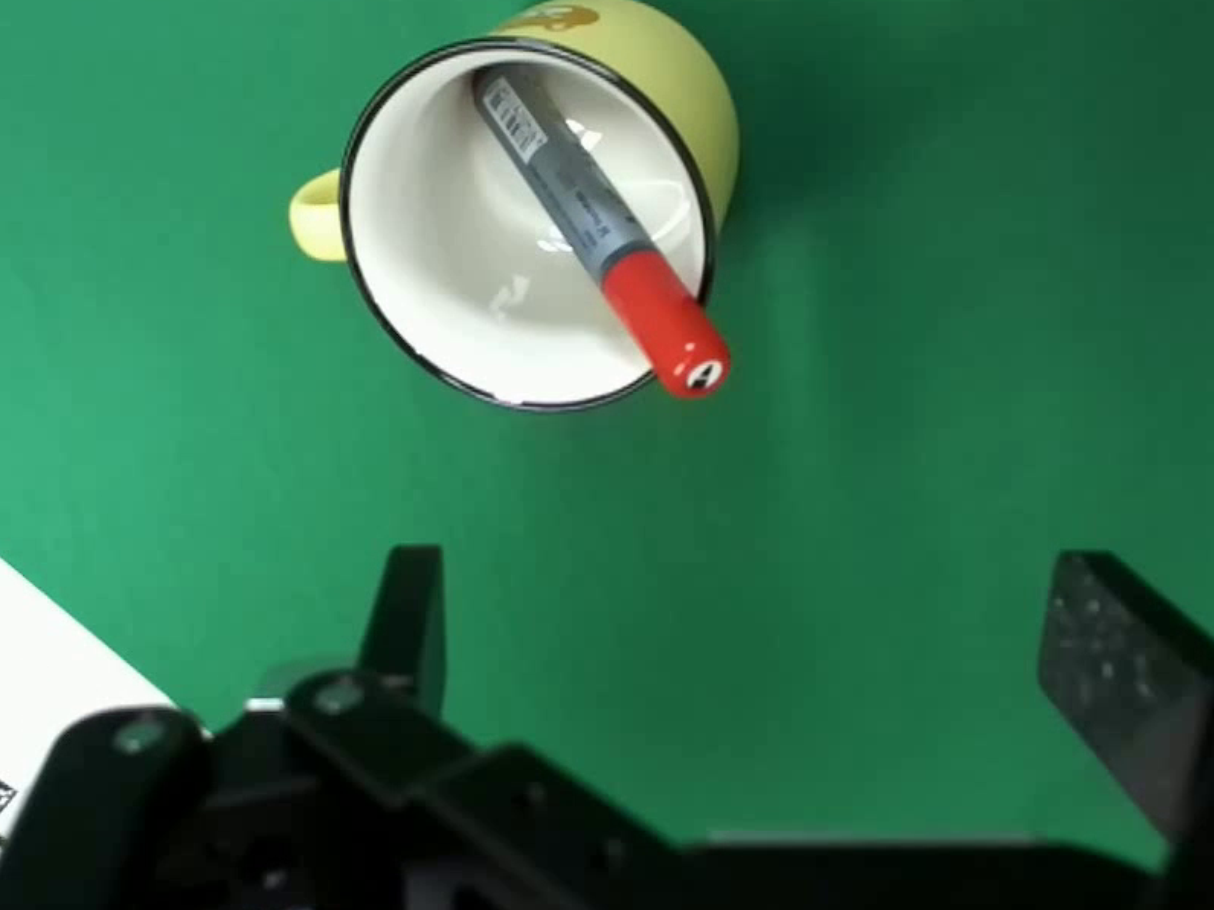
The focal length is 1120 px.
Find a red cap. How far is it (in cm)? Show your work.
Location: (661, 313)
Edge pixels: (623, 257), (712, 391)
Size in pixels = sqrt((712 - 623)^2 + (391 - 257)^2) = 161 px
Actual size: about 4.0 cm
Distance from the camera = focal length * actual size / size in pixels = 1120 * 4.0 / 161 = 27.8 cm
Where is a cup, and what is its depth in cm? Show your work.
Location: (423, 214)
Edge pixels: (415, 359), (680, 25)
Size in pixels = sqrt((680 - 415)^2 + (359 - 25)^2) = 426 px
Actual size: about 11.4 cm
Distance from the camera = focal length * actual size / size in pixels = 1120 * 11.4 / 426 = 30.0 cm
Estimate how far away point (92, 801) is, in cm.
9.8
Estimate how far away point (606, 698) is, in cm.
48.1
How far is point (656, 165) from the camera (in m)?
0.336
